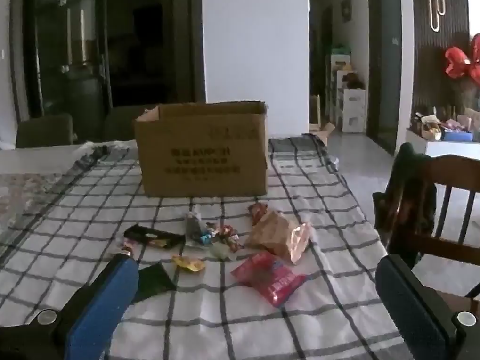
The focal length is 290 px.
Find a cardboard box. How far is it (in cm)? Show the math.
Position in the image: (193, 149)
Edges: (138, 152), (267, 148)
Size in the image = √((267 - 138)² + (152 - 148)²) = 129 px
Real size ≈ 22.8 cm
Depth = focal length × real size / size in the image = 290 × 22.8 / 129 = 51.3 cm
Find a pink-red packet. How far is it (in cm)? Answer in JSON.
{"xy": [264, 273], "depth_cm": 30.9}
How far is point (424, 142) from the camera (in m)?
2.063
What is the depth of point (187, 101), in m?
1.762
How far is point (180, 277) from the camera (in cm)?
32.4
